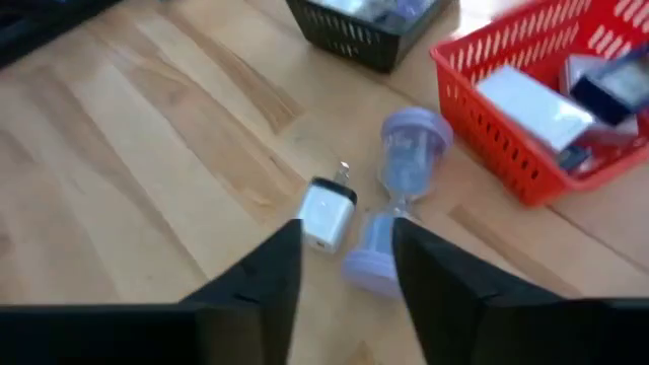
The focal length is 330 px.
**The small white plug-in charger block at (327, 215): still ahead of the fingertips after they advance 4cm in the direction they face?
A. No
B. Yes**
B. Yes

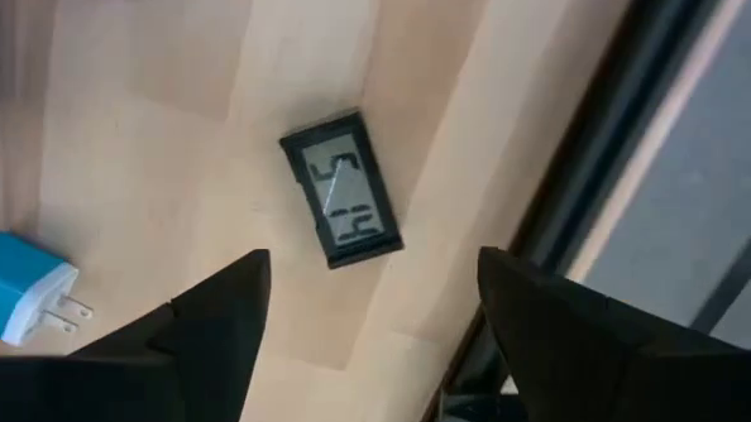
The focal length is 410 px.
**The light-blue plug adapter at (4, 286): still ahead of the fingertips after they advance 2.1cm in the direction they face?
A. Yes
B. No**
A. Yes

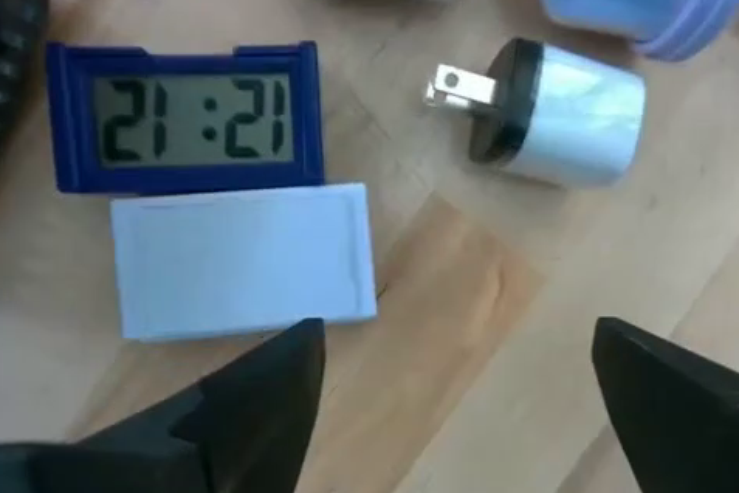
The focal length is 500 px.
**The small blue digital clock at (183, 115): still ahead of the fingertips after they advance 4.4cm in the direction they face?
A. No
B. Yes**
A. No

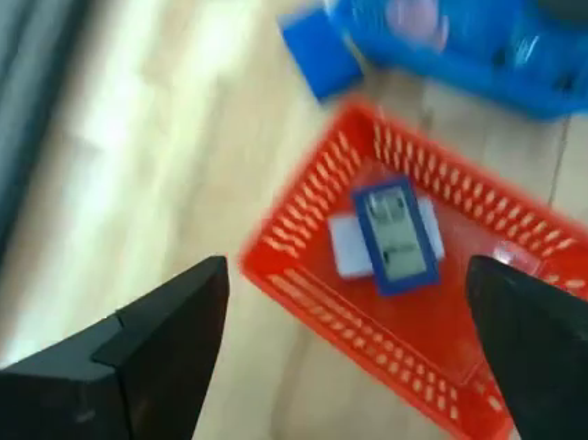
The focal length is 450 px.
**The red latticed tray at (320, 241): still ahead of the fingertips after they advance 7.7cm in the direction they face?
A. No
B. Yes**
B. Yes

